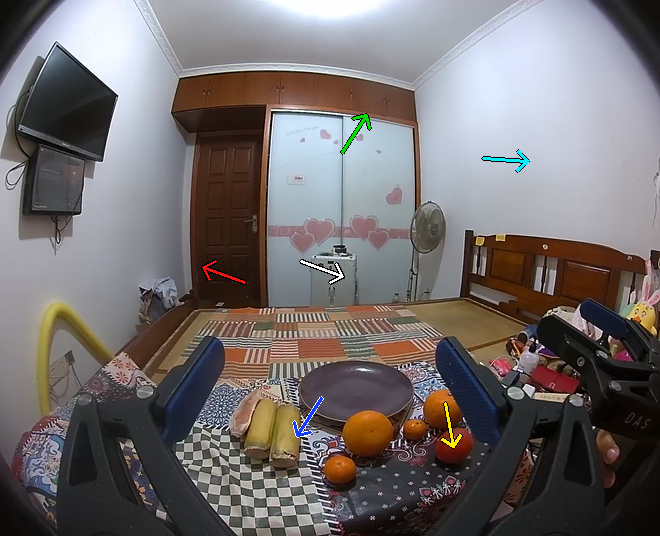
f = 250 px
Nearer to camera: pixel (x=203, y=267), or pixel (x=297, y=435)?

pixel (x=297, y=435)

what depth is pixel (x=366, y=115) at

2203 mm

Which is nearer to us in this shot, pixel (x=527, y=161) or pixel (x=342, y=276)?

pixel (x=527, y=161)

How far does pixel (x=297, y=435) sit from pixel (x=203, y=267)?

2835 mm

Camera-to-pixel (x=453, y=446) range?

219 mm

